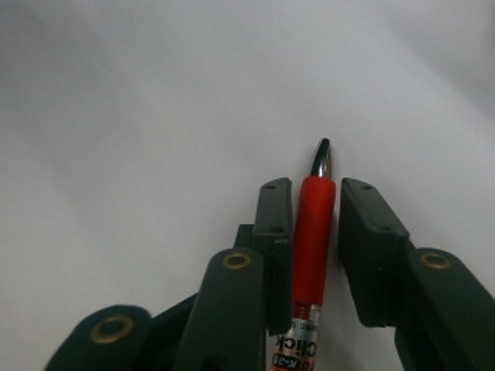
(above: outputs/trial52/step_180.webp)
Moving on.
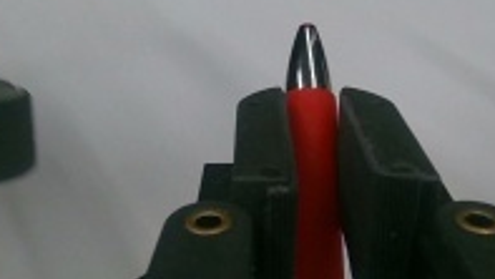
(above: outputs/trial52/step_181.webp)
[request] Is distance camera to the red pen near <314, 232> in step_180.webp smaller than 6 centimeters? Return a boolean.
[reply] False
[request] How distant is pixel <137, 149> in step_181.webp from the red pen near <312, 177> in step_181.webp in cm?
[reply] Approximately 16.6 centimeters.
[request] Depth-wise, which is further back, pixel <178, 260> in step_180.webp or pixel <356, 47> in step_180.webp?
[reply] Pixel <356, 47> in step_180.webp.
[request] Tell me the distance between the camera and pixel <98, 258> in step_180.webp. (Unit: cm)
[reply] Approximately 11.2 centimeters.
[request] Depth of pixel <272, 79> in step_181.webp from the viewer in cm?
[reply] Approximately 26.7 centimeters.
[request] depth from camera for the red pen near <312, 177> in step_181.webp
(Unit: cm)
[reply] Approximately 8.7 centimeters.
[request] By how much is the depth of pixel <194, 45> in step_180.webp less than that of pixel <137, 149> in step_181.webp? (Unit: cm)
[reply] 9.9 centimeters.
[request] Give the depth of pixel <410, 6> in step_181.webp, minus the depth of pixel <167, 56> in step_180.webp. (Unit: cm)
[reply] 15.5 centimeters.
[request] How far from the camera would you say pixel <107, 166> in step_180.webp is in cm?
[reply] Approximately 12.5 centimeters.
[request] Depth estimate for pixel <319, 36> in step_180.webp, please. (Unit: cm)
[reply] Approximately 14.0 centimeters.
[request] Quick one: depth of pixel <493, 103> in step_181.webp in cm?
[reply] Approximately 23.9 centimeters.
